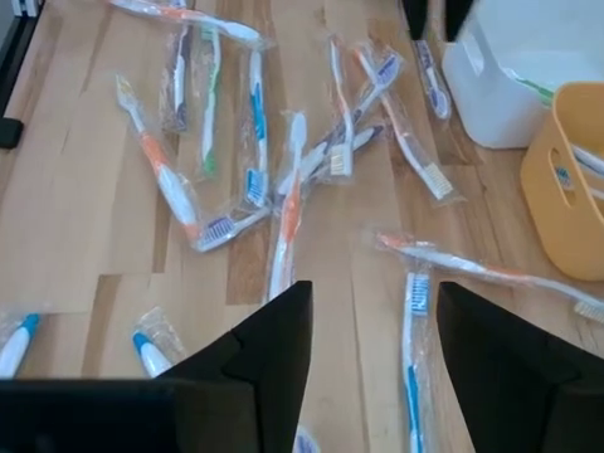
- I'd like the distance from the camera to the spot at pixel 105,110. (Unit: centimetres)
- 36 cm
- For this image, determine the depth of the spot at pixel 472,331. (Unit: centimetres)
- 8 cm
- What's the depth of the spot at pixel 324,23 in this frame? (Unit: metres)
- 0.43 m
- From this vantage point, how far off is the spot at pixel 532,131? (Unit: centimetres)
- 33 cm
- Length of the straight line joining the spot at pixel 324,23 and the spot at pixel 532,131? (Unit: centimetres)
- 24 cm
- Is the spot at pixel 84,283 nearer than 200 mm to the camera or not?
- no
